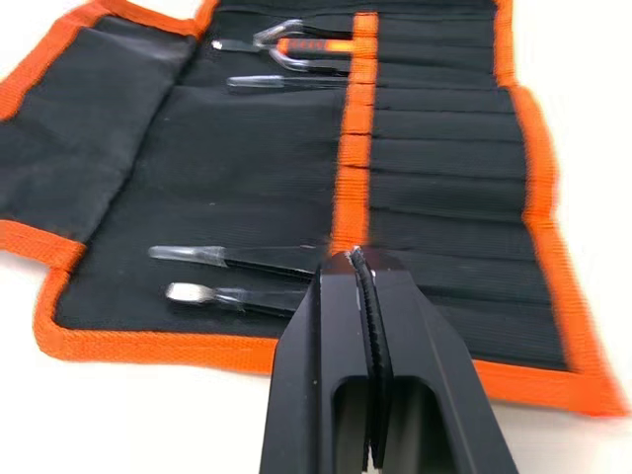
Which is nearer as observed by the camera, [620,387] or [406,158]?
[620,387]

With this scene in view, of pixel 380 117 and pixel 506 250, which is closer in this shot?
pixel 506 250

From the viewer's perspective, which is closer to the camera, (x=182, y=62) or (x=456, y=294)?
(x=456, y=294)

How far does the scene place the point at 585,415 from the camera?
99 millimetres

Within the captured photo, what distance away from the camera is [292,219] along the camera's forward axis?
134 mm

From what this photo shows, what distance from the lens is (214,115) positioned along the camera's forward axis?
0.170m

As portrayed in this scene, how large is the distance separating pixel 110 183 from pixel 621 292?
0.596 feet

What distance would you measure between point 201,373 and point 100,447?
0.031 metres

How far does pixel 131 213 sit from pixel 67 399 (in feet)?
0.214

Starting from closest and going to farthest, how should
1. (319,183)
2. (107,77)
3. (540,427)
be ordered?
(540,427), (319,183), (107,77)

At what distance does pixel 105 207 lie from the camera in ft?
0.480

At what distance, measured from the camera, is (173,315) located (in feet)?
0.394

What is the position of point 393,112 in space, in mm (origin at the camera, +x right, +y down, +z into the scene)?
(33, -52, 164)

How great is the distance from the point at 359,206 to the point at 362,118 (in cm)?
4.6

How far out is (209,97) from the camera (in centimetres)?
17.9

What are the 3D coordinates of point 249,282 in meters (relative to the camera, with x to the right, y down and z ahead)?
(-0.022, 0.016, 0.125)

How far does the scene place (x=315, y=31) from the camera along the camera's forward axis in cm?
20.4

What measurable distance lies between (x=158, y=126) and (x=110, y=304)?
0.084 meters

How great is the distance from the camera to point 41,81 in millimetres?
173

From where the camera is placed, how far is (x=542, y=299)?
114mm

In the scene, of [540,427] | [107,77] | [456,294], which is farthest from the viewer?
[107,77]

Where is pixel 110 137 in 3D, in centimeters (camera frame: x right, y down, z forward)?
(-8.5, -4.0, 15.8)

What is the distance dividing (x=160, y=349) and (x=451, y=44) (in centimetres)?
18.9
